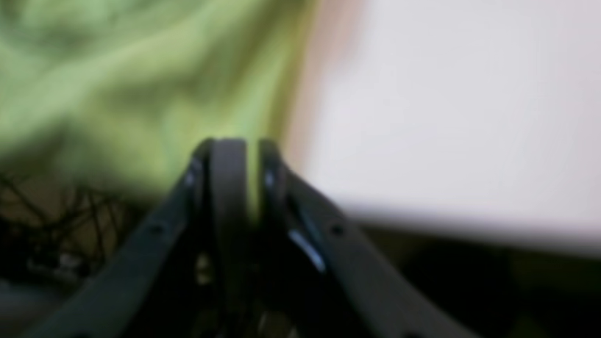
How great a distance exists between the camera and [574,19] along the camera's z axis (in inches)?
7.95

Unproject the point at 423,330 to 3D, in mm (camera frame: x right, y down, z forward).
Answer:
(18, 23, 59)

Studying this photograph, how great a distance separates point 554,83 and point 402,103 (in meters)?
0.06

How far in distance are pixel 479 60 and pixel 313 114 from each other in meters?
0.08

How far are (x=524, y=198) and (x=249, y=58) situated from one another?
13.3cm

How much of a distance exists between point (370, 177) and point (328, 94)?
0.04 metres

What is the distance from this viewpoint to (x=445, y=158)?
0.605 feet

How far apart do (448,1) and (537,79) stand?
0.06 meters

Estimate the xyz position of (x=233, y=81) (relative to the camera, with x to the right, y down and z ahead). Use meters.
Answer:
(-0.032, -0.041, 0.189)

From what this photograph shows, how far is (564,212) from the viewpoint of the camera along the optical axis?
0.17 metres

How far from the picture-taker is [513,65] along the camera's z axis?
0.642 ft

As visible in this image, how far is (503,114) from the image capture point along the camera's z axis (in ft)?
0.62

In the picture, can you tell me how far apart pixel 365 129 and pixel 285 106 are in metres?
0.04

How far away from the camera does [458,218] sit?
17.7cm

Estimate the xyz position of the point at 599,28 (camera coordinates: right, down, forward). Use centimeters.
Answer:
(13.1, -6.2, 20.0)

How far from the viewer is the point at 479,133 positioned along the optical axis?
0.613ft

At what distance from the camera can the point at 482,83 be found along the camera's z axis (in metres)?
0.19

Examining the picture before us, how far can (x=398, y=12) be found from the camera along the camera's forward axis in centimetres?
20.8
